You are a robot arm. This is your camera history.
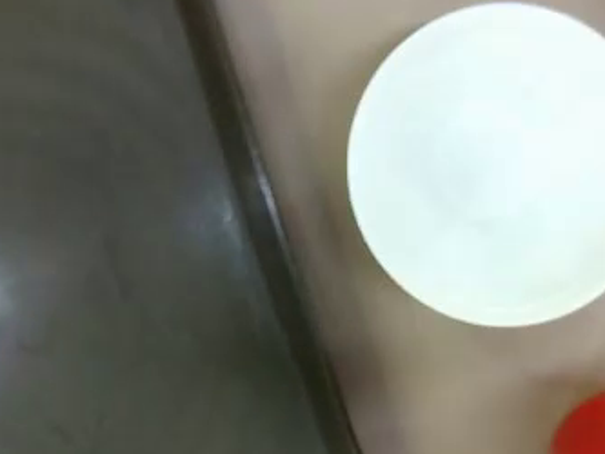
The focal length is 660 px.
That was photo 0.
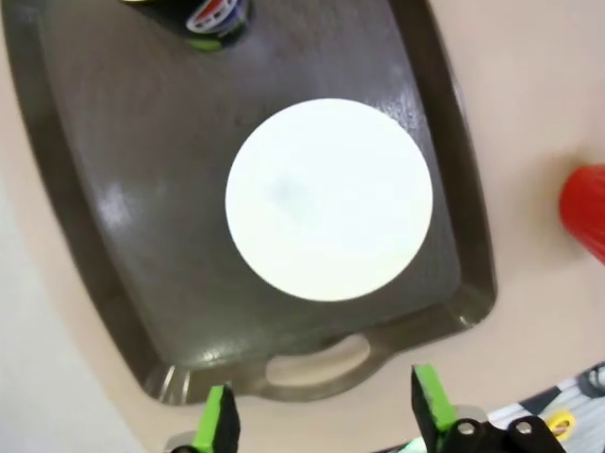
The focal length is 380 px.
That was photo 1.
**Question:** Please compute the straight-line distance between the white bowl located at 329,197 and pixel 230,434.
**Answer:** Around 13.2 centimetres.

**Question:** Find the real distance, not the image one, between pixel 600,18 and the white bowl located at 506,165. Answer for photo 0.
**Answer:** Around 7.8 centimetres.

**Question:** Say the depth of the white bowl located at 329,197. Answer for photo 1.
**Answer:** Around 20.7 centimetres.

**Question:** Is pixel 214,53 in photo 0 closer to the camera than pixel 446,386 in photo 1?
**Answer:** Yep.

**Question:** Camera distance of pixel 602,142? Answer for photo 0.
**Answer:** Around 22.7 centimetres.

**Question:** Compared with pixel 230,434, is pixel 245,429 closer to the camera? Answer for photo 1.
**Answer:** Nope.

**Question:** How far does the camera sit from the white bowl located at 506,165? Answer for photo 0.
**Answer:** Around 25.6 centimetres.

